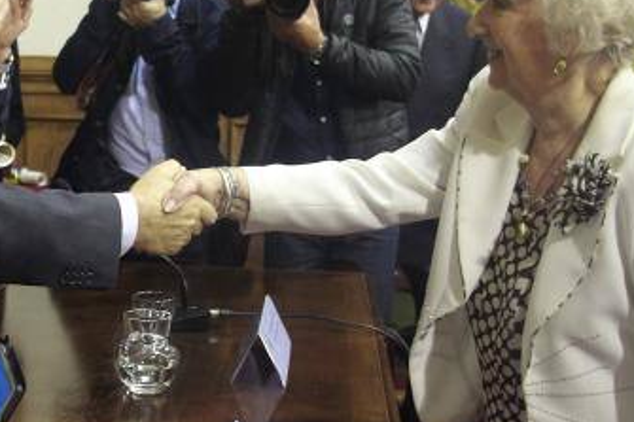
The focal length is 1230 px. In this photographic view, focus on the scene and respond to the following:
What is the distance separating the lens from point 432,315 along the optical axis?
1693mm

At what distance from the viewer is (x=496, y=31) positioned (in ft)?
5.38

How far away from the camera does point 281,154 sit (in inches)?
125

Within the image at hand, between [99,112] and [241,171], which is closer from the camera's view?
[241,171]

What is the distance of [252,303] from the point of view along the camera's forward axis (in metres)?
2.37

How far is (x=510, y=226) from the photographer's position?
168cm

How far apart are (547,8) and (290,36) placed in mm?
1395

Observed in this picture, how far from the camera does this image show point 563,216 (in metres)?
1.54

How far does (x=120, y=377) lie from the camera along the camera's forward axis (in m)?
1.82

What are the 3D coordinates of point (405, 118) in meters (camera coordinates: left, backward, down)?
(-0.23, -3.30, -0.25)

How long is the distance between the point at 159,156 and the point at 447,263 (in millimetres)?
1554

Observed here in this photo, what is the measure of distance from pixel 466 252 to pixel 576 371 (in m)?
0.23

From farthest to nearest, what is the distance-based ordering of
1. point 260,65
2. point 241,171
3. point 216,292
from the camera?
point 260,65, point 216,292, point 241,171

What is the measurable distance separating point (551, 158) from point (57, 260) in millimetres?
671

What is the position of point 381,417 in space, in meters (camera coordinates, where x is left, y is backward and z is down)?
(-0.09, -1.76, 0.29)

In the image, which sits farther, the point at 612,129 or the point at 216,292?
the point at 216,292

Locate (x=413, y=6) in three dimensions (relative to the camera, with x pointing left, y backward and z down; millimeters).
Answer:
(-278, -3652, -597)

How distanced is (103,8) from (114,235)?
1686 mm

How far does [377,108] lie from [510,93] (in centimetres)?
146

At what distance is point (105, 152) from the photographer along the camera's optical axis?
10.3 feet

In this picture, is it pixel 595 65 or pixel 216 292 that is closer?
pixel 595 65

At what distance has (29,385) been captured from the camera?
5.83 feet

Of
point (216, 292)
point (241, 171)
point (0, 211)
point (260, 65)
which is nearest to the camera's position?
point (0, 211)
